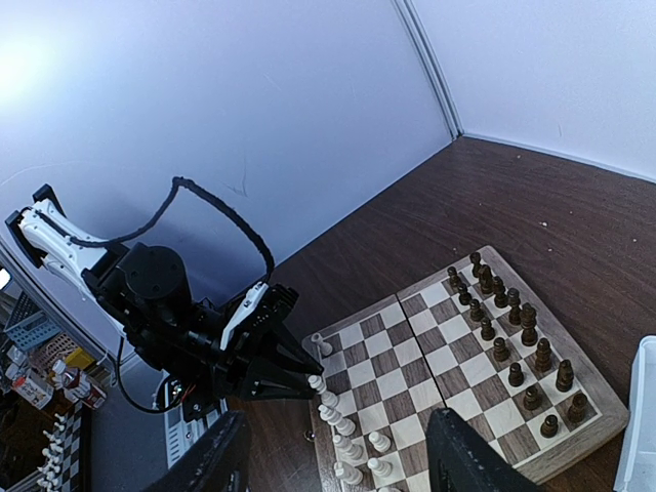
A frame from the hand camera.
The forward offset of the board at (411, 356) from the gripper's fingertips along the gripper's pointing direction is 22.1 cm.
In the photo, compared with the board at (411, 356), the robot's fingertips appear lower.
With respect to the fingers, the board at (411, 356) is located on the right.
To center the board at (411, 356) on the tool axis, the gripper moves 8.4 cm to the right and 17.3 cm down.
